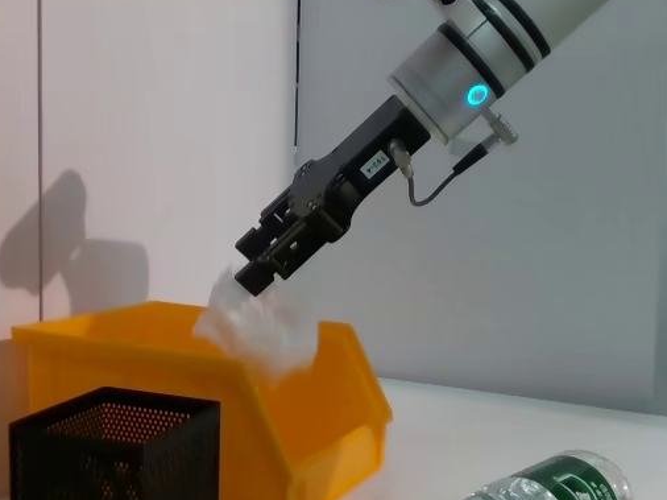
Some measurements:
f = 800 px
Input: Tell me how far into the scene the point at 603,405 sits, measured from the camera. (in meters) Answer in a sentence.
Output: The point at 603,405 is at a depth of 0.825 m.
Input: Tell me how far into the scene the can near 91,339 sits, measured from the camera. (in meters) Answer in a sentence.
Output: The can near 91,339 is at a depth of 0.499 m.
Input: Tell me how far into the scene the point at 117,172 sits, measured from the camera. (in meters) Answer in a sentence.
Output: The point at 117,172 is at a depth of 0.641 m.
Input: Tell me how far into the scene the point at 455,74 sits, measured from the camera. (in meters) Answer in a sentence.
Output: The point at 455,74 is at a depth of 0.436 m.
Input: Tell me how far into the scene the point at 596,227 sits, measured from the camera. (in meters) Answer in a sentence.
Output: The point at 596,227 is at a depth of 0.822 m.
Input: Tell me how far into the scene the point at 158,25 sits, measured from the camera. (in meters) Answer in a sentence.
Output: The point at 158,25 is at a depth of 0.680 m.
